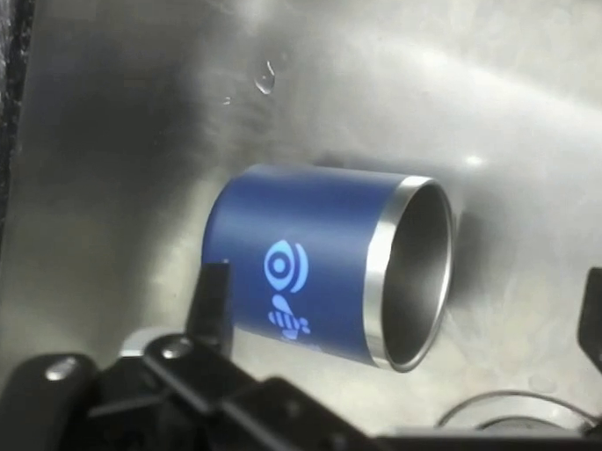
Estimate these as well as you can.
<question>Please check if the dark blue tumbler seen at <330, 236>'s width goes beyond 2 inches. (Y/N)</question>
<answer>Y.</answer>
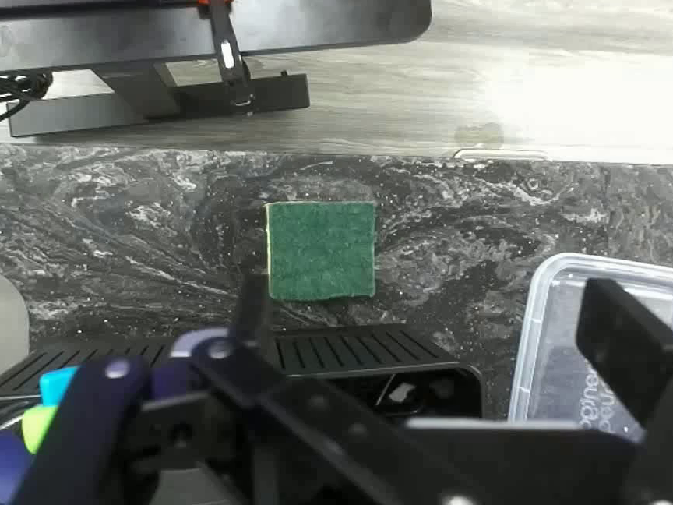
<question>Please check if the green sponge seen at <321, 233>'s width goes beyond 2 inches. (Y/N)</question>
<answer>Y.</answer>
